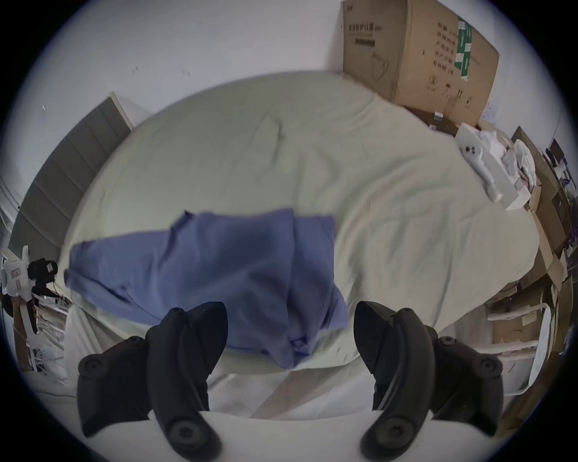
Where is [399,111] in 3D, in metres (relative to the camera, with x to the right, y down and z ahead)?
(0.338, -0.367, 0.366)

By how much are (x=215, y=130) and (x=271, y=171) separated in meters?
0.248

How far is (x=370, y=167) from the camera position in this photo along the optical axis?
0.245 metres

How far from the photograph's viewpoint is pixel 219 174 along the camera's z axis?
27.0cm

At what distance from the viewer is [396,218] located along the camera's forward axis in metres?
0.198

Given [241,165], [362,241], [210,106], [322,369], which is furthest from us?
[210,106]

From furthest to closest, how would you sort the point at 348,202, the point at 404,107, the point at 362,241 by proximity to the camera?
the point at 404,107
the point at 348,202
the point at 362,241

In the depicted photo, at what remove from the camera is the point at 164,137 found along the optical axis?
415 millimetres

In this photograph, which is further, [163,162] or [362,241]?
[163,162]

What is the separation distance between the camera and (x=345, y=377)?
119 mm

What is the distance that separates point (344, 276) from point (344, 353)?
0.266 feet

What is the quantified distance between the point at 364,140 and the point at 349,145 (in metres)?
0.041

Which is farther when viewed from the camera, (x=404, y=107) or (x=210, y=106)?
(x=210, y=106)

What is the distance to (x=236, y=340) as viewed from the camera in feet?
0.515

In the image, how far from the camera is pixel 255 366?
5.41 inches

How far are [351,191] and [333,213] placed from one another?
48 mm

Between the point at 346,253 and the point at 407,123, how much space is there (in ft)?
1.406

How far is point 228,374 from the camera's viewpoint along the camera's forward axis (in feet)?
0.431

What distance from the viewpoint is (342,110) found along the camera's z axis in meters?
0.355

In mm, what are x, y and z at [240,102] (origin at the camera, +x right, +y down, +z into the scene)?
(-160, -430, 450)

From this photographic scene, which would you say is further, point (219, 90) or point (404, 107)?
point (219, 90)

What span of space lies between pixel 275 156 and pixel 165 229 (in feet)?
0.724

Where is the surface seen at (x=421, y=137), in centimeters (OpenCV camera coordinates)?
(32.2, -22.9, 29.2)
